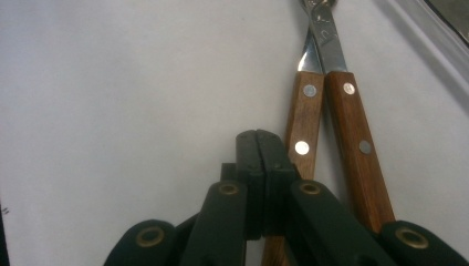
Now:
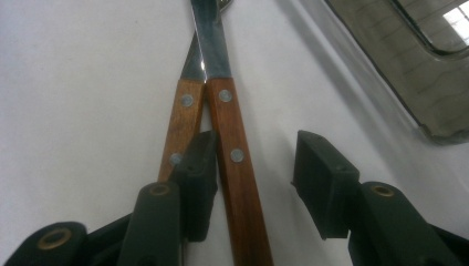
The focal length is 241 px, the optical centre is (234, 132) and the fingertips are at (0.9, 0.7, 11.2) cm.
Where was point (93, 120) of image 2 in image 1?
[204, 108]
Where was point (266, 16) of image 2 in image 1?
[370, 19]
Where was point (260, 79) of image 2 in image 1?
[371, 77]
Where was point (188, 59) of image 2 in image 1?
[305, 52]
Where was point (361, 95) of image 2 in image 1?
out of view
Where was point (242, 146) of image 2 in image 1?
[368, 139]
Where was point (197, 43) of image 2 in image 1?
[313, 38]
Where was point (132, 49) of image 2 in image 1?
[240, 43]
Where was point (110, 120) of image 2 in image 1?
[221, 109]
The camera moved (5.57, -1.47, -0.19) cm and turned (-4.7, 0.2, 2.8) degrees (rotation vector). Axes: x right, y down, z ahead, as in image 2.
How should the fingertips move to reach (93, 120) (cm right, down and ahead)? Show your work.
In image 1: (204, 108)
Lens distortion: small
With the camera's turn undone = (204, 108) rotated by (4.7, -0.2, -2.8) degrees = (201, 89)
Disparity in x = 201 - 93 = 108 px
Pixels from centre = 201 - 234 = -33 px
Depth = (focal length × move right - pixels from centre × move ahead) / disparity = (241 × 5.57 - (-33) × (-0.19)) / 108 = (1342.37 - 6.27) / 108 = 1336.1 / 108 = 12.4 cm
Right of the camera = (x - centre x) × depth / focal length = (93 - 234) × 12.4 / 241 = -7.3 cm
Down from the camera = (y - centre y) × depth / focal length = (120 - 132) × 12.4 / 241 = -0.6 cm
From the fingertips = (right, down, depth) - fingertips = (-7.3, -0.6, 12.4) - (0.9, 0.7, 11.2) = (-8.2, -1.3, 1.2) cm
Between the fingers? no
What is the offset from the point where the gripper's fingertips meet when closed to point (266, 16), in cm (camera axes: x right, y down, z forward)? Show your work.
In image 1: (370, 19)
Lens distortion: small
With the camera's turn undone = (370, 19) rotated by (4.7, -0.2, -2.8) degrees = (369, -13)
Disparity in x = 369 - 266 = 103 px
Pixels from centre = 369 - 234 = 135 px
Depth = (focal length × move right - pixels from centre × move ahead) / disparity = (241 × 5.57 - 135 × (-0.19)) / 103 = (1342.37 - (-25.65)) / 103 = 1368.02 / 103 = 13.3 cm
Right of the camera = (x - centre x) × depth / focal length = (266 - 234) × 13.3 / 241 = 1.8 cm
Down from the camera = (y - centre y) × depth / focal length = (16 - 132) × 13.3 / 241 = -6.4 cm
From the fingertips = (right, down, depth) - fingertips = (1.8, -6.4, 13.3) - (0.9, 0.7, 11.2) = (0.9, -7.1, 2.1) cm
Between the fingers? no
